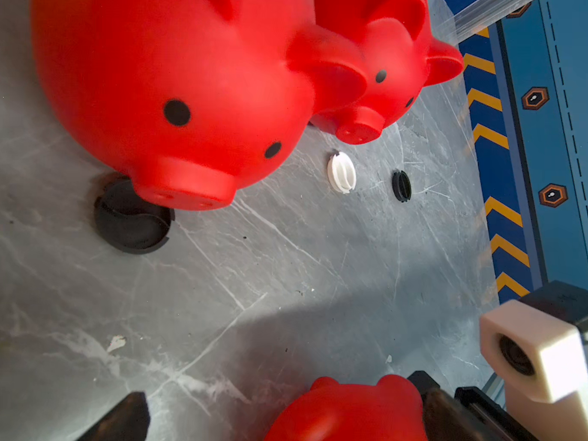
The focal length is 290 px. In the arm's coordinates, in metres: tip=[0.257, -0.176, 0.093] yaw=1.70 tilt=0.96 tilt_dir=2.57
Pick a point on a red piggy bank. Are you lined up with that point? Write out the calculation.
Red piggy bank: pixel (187, 82)
Spot straight below the gripper: (184, 369)
Error right in the picture ≈ -0.044 m
Error up in the picture ≈ 0.085 m
Picture right, in the arm's axes = (cos(yaw), sin(yaw)) = (cos(1.70), sin(1.70)) = (-0.129, 0.992)
Picture up, in the arm's axes = (-sin(yaw), cos(yaw)) = (-0.992, -0.129)
Move = error right × picture right + error up × picture up = -0.044 × (-0.129, 0.992) + 0.085 × (-0.992, -0.129) = (-0.079, -0.055) m
Goal = tip + move = (0.257, -0.176) + (-0.079, -0.055) = (0.178, -0.231) m
Length of the move = √((-0.079)² + (-0.055)²) = 0.096 m
Lined up (within 0.02 m)? 0.096 ≥ 0.02, so no
